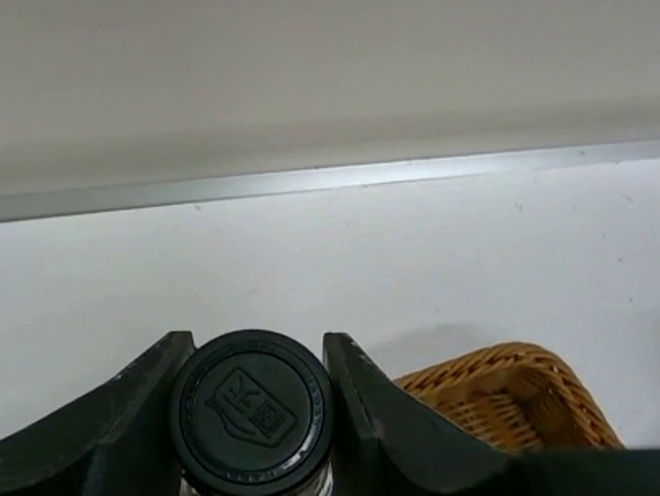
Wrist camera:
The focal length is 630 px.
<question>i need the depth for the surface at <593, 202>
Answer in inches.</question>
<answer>20.3</answer>
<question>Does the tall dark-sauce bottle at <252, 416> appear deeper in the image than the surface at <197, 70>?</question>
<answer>No.</answer>
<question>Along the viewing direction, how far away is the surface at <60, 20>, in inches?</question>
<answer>13.9</answer>
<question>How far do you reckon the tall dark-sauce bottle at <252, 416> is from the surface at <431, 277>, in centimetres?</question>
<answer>37.9</answer>
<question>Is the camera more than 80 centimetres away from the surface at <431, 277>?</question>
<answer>No.</answer>
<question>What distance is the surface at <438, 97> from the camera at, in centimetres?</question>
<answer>46.0</answer>
